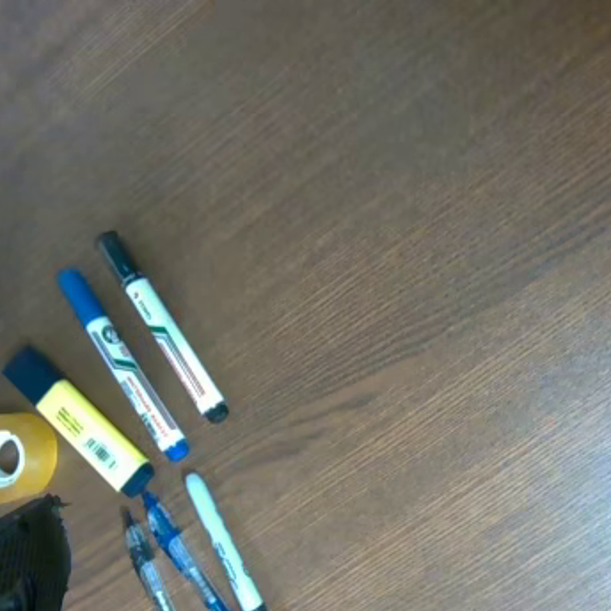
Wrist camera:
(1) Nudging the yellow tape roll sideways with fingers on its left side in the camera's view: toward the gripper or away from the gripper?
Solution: Toward the gripper
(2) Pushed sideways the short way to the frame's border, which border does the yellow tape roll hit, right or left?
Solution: Left
